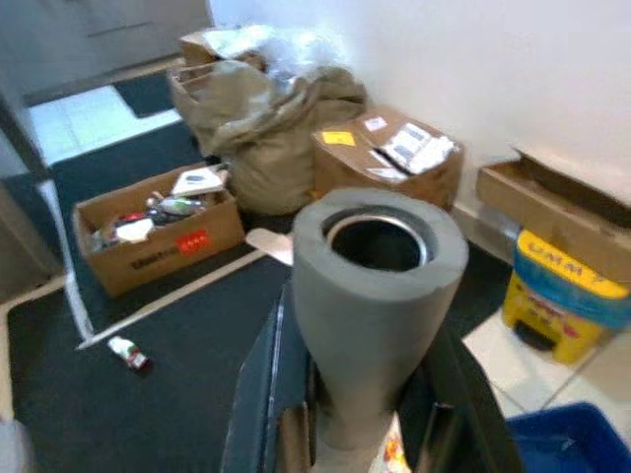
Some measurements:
Operator: What depth does the camera see the point at (375, 410) at (centimeters)? Format: JSON
Robot: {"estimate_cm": 8.1}
Operator: Which object lies further away from the lens, the point at (263, 81) or the point at (582, 267)? Format: JSON
Robot: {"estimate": "point at (263, 81)"}
Operator: Depth of the point at (91, 309) from the viewer (centimeters)? Format: JSON
Robot: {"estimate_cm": 124.0}
